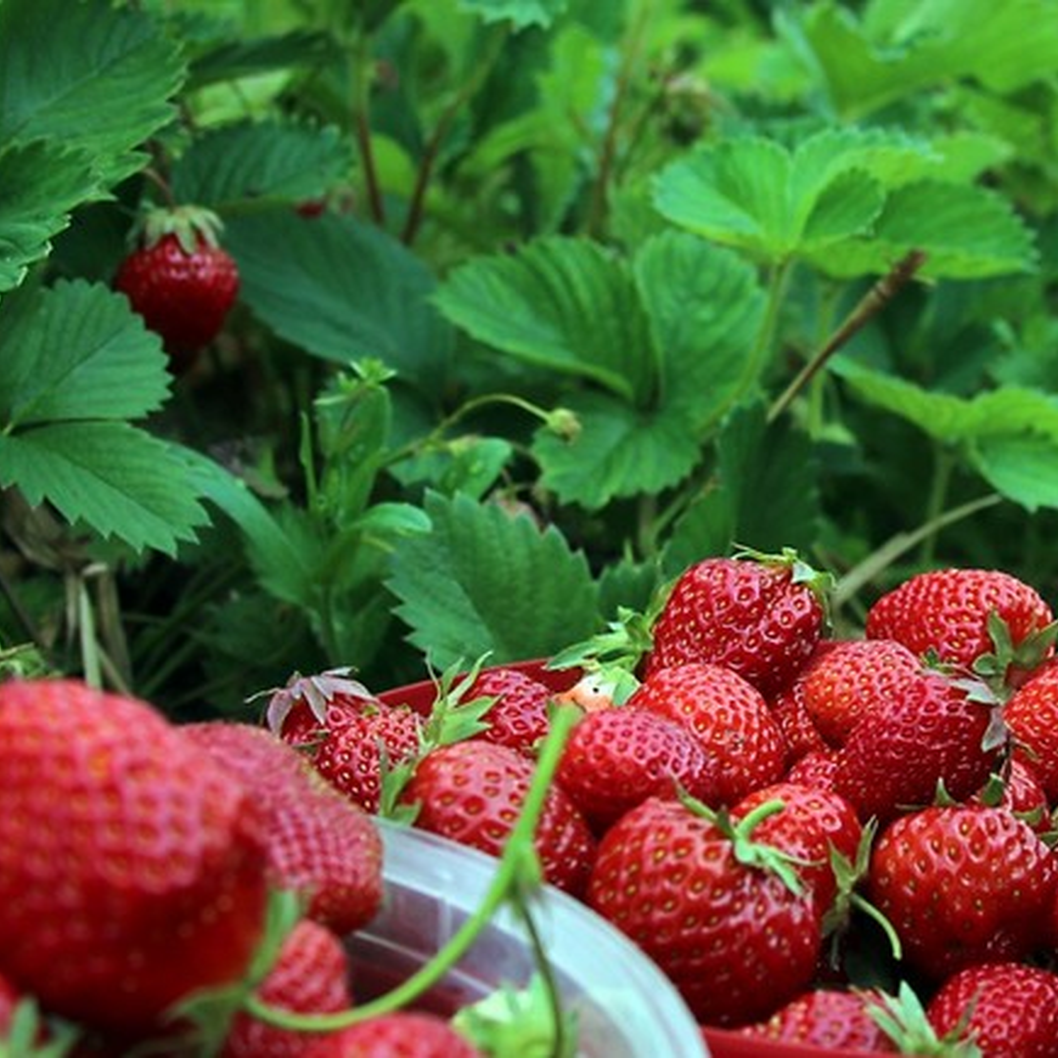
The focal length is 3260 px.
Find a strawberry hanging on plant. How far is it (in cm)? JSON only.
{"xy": [181, 280], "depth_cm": 60.3}
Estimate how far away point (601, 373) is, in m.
0.655
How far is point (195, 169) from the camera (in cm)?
63.6
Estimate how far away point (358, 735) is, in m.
0.501
